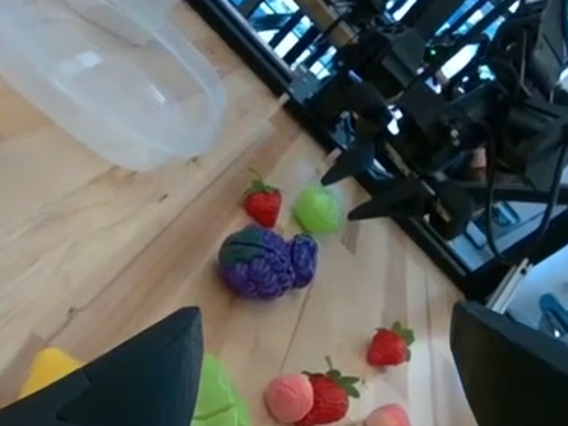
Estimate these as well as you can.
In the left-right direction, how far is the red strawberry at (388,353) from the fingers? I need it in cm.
right 8.5 cm
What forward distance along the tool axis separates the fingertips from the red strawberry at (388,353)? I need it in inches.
10.9 in
